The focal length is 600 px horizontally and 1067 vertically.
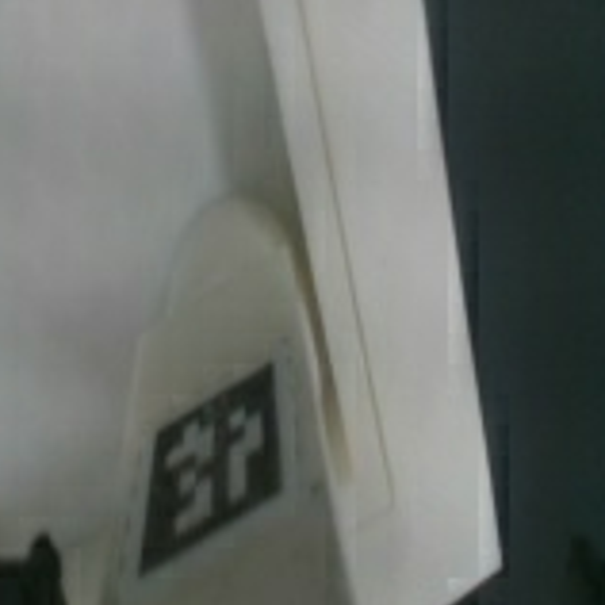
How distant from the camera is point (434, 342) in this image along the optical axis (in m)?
0.12

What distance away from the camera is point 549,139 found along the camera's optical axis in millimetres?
148

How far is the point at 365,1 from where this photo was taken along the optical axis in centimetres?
10.7

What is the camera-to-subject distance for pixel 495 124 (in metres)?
0.15

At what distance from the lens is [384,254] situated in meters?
0.12

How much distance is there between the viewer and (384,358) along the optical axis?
124 mm

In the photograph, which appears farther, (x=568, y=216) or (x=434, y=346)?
(x=568, y=216)

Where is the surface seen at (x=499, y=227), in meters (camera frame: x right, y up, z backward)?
(0.048, 0.010, -0.152)

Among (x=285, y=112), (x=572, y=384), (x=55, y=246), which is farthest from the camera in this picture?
(x=572, y=384)

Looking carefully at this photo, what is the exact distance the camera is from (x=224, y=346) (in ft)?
0.34

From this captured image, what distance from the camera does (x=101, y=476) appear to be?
148mm

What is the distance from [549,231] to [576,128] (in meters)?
0.01

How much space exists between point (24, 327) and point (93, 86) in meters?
0.04

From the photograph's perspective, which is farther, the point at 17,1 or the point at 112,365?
the point at 112,365

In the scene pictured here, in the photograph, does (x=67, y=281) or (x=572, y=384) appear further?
(x=572, y=384)

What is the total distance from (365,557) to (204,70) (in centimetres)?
6.9

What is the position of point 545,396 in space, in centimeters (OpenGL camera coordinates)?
(6.4, -1.4, -16.5)

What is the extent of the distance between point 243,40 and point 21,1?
0.153ft

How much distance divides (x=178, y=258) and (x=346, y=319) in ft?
0.13

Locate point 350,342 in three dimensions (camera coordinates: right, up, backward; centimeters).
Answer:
(1.0, -0.5, -12.2)

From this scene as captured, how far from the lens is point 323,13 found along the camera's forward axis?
106 millimetres

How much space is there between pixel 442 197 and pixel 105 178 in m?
0.07

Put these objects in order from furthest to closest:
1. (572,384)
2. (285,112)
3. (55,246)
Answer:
(572,384) → (55,246) → (285,112)
